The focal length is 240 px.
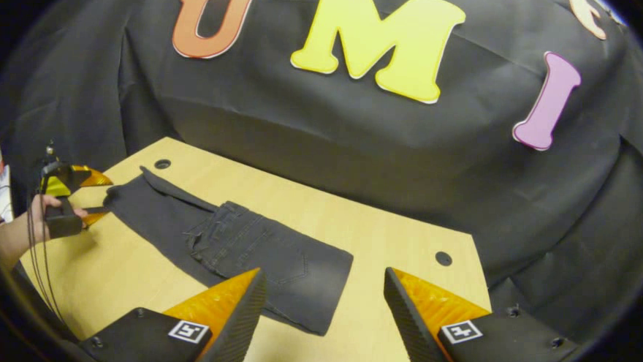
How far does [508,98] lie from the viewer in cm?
40.5

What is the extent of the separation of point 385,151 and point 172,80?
2.555 feet

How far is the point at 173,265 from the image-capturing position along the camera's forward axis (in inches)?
14.37

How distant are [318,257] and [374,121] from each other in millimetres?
382

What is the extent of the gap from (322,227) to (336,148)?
24.0cm

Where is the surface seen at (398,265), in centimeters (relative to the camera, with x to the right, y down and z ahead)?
(18.2, 22.7, 50.2)

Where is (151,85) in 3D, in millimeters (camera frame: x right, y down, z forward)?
(-654, -411, 648)

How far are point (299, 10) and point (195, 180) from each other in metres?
0.60

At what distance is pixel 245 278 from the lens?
0.428 feet

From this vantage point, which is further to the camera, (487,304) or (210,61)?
(210,61)

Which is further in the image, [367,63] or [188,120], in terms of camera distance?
[188,120]

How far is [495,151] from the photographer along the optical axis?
483 millimetres

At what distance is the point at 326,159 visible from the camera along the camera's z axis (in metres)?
0.65

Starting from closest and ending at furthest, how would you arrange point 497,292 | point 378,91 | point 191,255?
point 191,255
point 378,91
point 497,292

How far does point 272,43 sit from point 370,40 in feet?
0.84

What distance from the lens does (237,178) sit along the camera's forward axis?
2.124 feet

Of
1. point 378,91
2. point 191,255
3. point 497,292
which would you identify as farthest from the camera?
point 497,292

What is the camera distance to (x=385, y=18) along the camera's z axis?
41.2 cm

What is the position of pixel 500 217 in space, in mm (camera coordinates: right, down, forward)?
(555, 132, 567)

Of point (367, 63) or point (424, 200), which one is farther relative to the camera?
point (424, 200)

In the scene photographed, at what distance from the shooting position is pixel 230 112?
655 mm

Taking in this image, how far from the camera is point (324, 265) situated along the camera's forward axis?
44.5cm

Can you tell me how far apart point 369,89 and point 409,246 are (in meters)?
0.46
